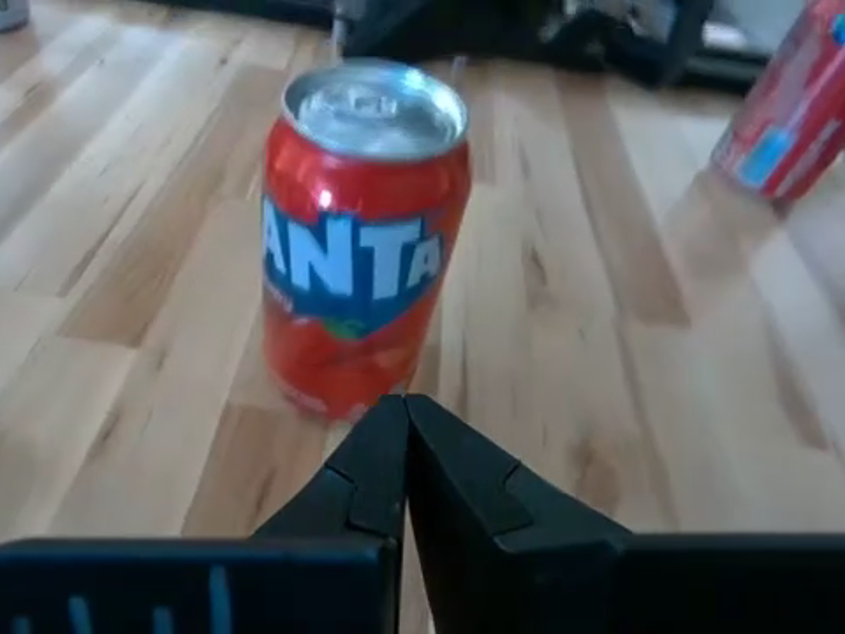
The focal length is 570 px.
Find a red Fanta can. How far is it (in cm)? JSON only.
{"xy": [368, 168], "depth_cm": 15.5}
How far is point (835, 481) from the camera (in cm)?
24.1
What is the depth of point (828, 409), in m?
0.27
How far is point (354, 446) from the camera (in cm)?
8.1
